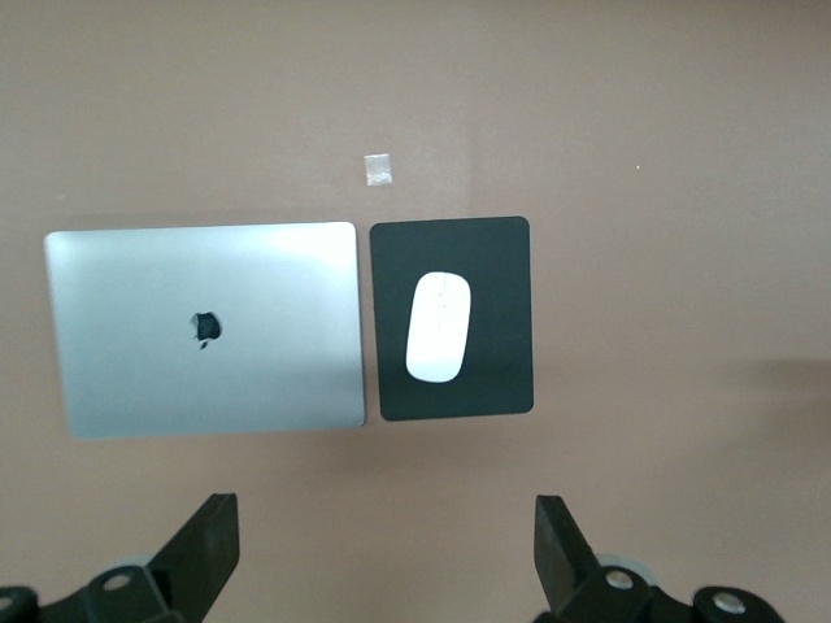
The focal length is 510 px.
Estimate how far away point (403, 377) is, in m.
0.527
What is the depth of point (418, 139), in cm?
50.1
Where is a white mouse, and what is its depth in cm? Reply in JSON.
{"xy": [439, 317], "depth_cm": 52.1}
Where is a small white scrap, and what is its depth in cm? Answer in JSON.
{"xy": [379, 171], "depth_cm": 50.2}
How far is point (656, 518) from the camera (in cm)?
56.0
